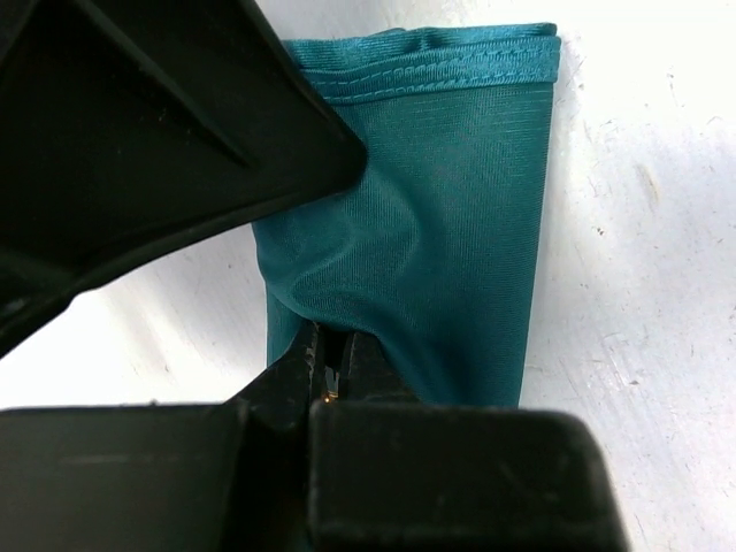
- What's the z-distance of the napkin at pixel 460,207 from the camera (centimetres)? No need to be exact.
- About 12 centimetres from the camera.
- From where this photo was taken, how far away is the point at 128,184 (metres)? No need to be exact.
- 0.08 metres or so.
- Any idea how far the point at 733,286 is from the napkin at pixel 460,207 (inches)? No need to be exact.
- Straight line: 3 inches.
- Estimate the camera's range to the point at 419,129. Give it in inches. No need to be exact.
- The depth is 5 inches.
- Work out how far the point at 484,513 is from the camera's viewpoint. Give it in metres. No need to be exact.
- About 0.03 metres from the camera.
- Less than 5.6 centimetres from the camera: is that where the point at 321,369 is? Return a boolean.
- False
